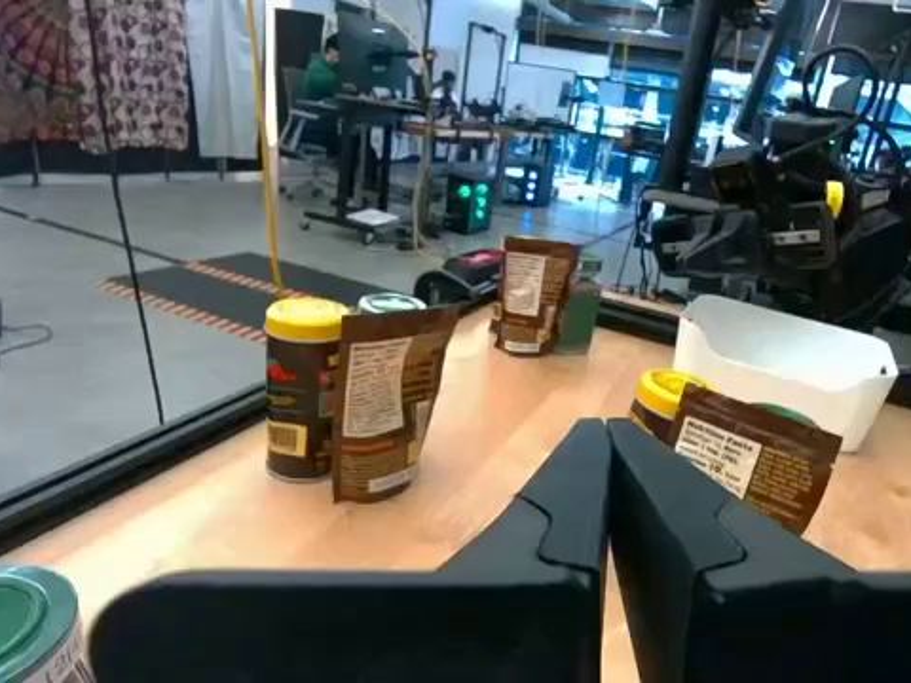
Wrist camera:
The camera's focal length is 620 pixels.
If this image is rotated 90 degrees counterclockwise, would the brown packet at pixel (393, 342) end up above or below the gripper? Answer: below
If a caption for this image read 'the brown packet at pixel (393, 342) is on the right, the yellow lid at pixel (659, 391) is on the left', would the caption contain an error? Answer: yes
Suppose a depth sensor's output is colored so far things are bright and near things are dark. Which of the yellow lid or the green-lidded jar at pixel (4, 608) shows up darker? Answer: the green-lidded jar
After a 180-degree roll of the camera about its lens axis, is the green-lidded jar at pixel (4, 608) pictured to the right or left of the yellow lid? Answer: right
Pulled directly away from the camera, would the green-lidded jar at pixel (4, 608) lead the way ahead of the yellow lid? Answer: no
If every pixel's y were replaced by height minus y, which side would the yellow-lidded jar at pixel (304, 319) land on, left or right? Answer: left
